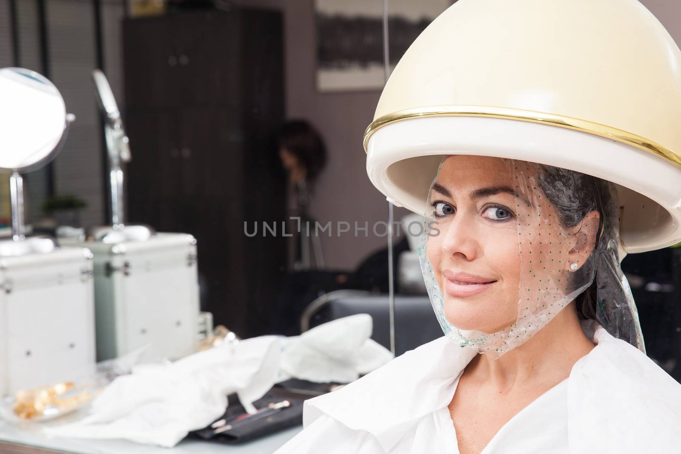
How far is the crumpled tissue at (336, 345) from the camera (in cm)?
190.4
